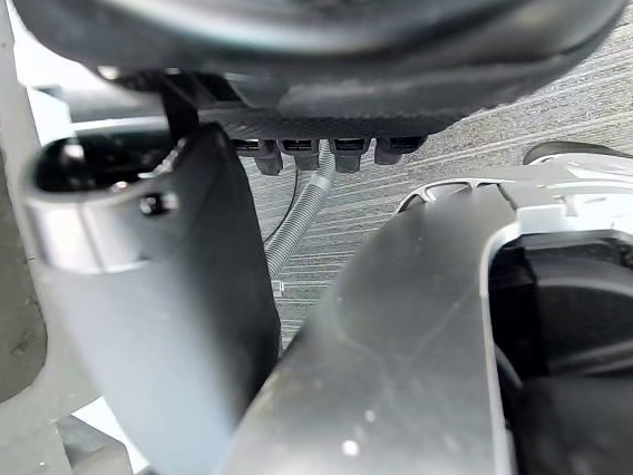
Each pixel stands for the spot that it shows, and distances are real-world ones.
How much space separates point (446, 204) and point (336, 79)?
6.6 centimetres

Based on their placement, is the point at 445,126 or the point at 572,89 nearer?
the point at 445,126

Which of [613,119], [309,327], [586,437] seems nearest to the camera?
[586,437]

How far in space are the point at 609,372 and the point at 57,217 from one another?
98 millimetres

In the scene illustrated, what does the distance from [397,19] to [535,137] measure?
1.960ft

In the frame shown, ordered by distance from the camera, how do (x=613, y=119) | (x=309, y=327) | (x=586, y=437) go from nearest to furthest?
1. (x=586, y=437)
2. (x=309, y=327)
3. (x=613, y=119)

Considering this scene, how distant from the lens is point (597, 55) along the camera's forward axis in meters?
0.46

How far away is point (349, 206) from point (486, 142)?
29.7 cm

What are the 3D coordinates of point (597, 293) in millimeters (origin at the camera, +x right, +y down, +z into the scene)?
(61, 12, 72)

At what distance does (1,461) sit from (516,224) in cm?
25.0

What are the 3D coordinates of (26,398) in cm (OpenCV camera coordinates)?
(-15.2, 8.4, 17.8)

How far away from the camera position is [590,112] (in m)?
0.48

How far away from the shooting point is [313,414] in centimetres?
5.0

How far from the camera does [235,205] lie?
0.06 meters

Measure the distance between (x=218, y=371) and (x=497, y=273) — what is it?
0.07 metres

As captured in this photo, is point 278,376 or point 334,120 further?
point 334,120

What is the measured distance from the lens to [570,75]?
1.584 ft

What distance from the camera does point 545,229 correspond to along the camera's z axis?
0.304ft

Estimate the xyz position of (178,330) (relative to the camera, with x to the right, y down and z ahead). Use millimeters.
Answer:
(-23, 15, 56)

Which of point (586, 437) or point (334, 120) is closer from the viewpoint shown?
point (586, 437)

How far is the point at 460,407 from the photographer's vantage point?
0.04 m

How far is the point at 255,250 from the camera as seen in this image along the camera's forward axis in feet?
0.22

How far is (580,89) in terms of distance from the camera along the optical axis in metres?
0.48
